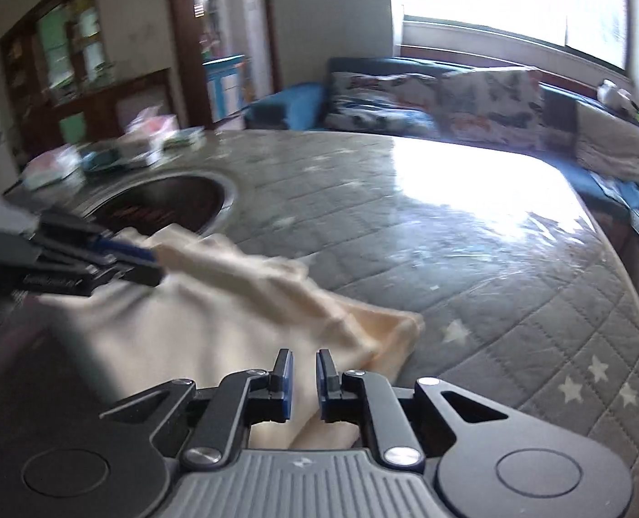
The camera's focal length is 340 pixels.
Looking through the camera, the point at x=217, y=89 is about 115.1 in away.
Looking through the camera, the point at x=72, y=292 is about 6.5 in away.
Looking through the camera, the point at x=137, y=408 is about 2.7 in away.
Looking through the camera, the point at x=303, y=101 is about 60.1 in away.
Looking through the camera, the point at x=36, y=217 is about 7.4 in away.
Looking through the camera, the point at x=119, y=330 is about 8.1 in away.
